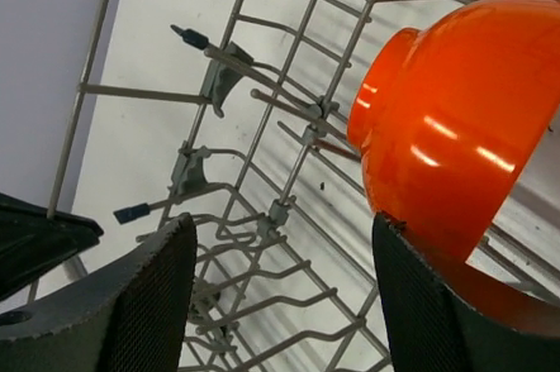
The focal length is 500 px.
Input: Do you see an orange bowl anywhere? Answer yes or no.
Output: yes
